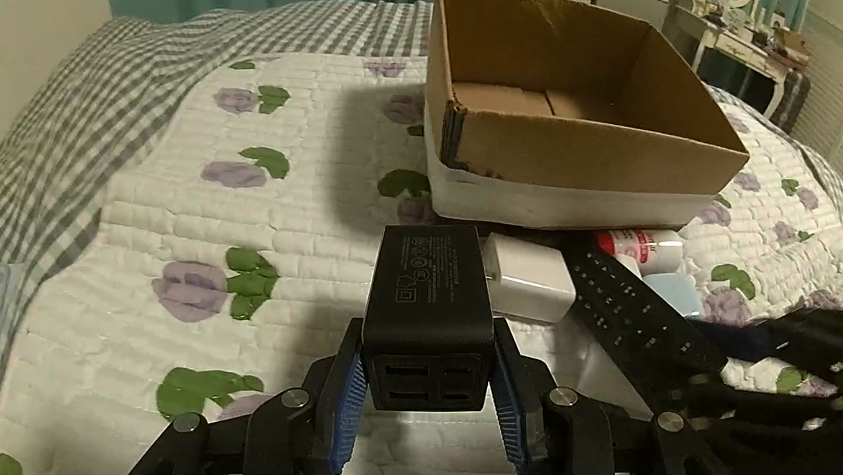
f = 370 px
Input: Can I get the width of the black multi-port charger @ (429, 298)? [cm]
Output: approx. 3.7 centimeters
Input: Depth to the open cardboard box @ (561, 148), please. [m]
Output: approx. 0.175 meters
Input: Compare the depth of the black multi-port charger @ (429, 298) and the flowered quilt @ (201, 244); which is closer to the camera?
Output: the black multi-port charger
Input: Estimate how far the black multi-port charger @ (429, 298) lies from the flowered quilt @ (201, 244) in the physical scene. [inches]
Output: approx. 6.0 inches
